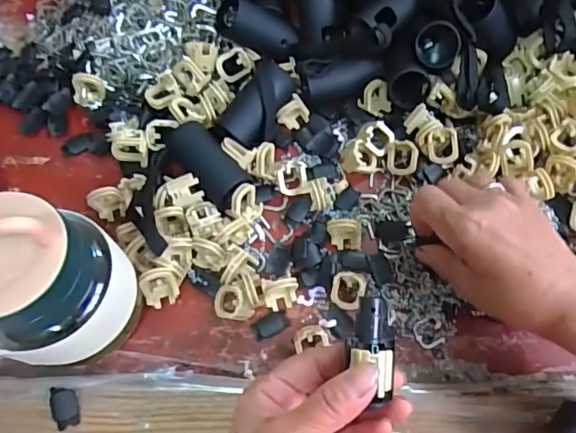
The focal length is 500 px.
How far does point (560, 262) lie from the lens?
26.2cm

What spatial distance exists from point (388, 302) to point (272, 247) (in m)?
0.09

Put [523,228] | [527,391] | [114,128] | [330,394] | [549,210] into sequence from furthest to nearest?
[114,128] → [549,210] → [527,391] → [523,228] → [330,394]

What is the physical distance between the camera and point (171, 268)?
324mm

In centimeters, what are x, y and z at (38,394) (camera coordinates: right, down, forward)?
(-14.2, 10.2, 29.9)

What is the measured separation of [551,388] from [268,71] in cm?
28.1

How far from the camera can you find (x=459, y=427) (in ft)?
0.94

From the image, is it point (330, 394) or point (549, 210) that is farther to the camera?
point (549, 210)

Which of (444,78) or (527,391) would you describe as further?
(444,78)

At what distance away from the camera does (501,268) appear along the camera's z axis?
10.23 inches

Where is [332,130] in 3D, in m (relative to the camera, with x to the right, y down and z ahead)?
(0.034, -0.066, 0.379)

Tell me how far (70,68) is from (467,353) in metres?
0.35

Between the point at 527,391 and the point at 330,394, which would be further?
the point at 527,391

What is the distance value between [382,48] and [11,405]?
0.33 m

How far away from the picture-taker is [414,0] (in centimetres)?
36.1

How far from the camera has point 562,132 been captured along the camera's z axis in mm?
343

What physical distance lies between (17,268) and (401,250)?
0.23m

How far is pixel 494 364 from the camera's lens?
315 millimetres

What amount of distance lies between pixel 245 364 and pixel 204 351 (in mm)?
28

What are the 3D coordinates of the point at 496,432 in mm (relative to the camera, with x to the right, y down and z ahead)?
(120, 124, 279)

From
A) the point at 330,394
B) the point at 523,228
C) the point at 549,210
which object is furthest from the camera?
the point at 549,210

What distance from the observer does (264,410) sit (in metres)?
0.25

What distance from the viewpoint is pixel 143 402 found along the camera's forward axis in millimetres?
297
